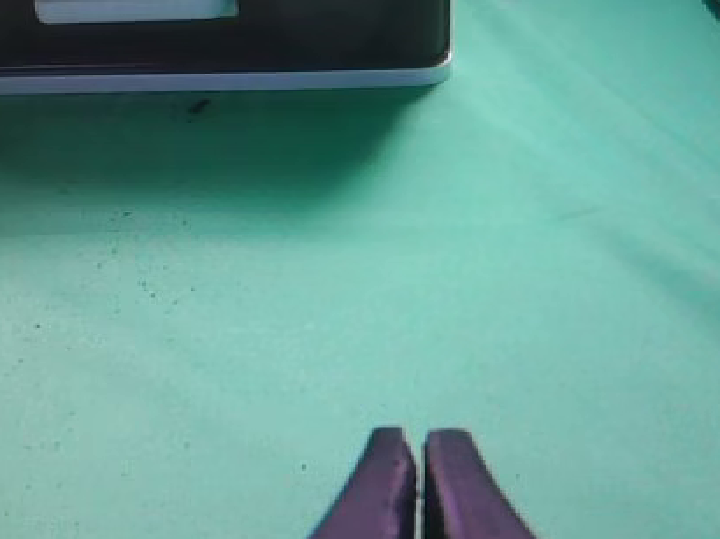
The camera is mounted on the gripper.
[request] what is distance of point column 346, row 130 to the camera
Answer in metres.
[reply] Its depth is about 0.460 m.
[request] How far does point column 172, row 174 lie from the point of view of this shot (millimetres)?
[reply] The camera is 441 mm from point column 172, row 174.
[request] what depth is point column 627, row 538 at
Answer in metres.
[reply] Point column 627, row 538 sits about 0.267 m away.
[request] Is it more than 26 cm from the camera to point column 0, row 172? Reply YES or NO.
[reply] YES
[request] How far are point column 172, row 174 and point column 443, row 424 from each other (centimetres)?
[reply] They're about 21.0 cm apart.
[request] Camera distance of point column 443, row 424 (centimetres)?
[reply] 30.7 cm from the camera.
